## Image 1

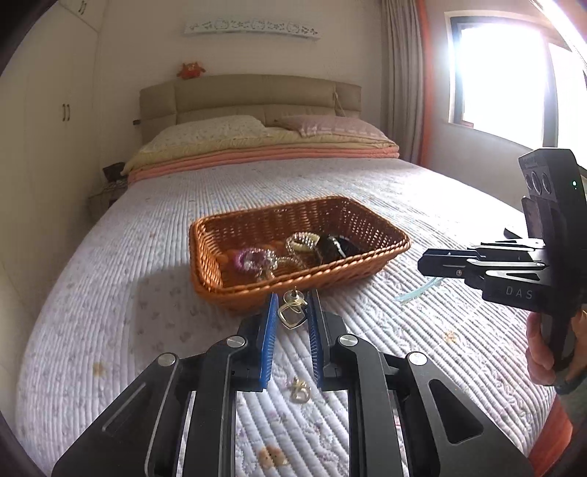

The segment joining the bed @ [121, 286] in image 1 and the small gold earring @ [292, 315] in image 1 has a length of 312 mm.
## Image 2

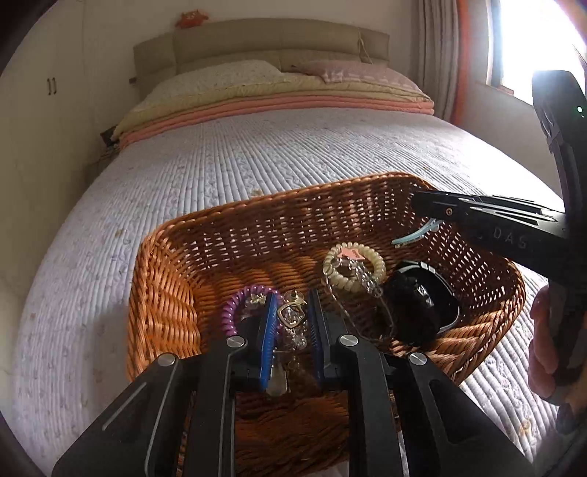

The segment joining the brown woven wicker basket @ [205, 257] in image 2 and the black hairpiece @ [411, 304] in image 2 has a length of 168 mm.
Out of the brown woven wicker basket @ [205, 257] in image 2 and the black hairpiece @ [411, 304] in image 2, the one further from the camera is the brown woven wicker basket.
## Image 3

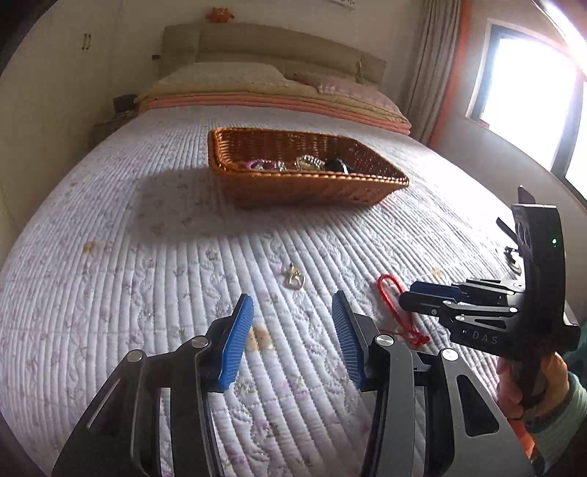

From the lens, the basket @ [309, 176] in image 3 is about 237 mm away.
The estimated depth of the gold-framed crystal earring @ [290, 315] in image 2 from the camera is 143 mm.
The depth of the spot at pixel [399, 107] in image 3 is 1946 mm.
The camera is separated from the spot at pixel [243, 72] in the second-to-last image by 803 mm.
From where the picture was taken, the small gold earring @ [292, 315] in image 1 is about 129 mm away.
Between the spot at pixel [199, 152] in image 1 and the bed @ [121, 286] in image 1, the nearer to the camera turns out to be the bed @ [121, 286] in image 1.
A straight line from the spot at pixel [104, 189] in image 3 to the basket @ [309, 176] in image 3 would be 318 mm long.
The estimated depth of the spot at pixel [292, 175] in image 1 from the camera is 839 mm.
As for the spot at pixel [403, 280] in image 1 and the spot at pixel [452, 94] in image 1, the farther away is the spot at pixel [452, 94] in image 1.
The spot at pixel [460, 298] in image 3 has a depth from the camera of 162 mm.
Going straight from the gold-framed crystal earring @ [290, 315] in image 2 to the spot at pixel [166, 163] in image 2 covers 490 mm.
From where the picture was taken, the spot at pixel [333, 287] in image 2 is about 167 mm away.
